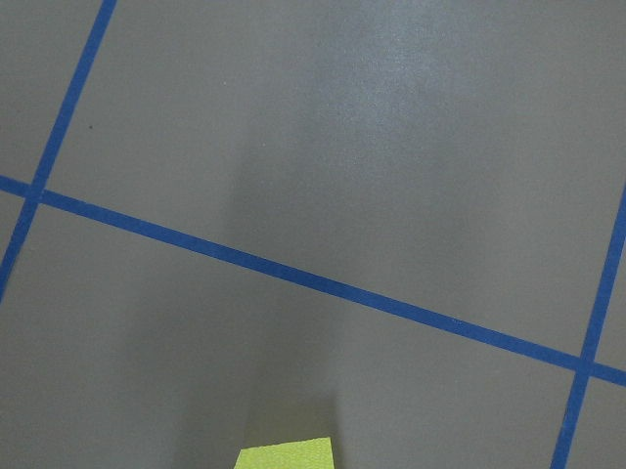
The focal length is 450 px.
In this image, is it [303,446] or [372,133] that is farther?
[372,133]

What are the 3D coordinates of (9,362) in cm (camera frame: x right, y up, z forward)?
(-20.6, -8.8, 30.5)

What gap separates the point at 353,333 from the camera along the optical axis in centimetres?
31.0

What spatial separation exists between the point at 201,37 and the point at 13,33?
0.449 ft

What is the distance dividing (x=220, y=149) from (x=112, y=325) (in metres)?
0.14

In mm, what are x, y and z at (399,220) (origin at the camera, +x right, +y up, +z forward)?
(61, 9, 317)

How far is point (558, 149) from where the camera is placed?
32.3cm

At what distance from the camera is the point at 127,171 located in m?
0.32

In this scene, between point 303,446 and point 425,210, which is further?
point 425,210

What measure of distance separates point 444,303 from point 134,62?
279 mm

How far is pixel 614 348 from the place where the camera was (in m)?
0.31

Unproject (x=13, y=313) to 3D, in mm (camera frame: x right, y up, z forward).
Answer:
(-205, -55, 308)

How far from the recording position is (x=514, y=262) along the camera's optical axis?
0.32 metres

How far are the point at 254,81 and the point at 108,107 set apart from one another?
106 mm

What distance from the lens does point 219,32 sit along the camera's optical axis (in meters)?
0.33

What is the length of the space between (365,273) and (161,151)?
16.7 centimetres

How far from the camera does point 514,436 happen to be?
306 mm

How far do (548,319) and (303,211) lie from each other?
0.609ft

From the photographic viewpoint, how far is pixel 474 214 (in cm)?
31.8

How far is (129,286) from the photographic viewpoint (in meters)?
0.31
